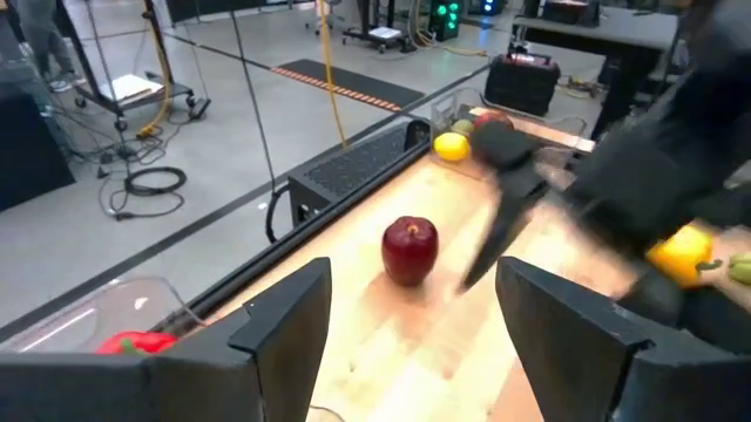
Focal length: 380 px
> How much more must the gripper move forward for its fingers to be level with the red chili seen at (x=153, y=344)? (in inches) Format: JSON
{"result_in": 6.2}
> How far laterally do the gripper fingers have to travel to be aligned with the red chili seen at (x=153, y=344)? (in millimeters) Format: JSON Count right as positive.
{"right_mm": -196}
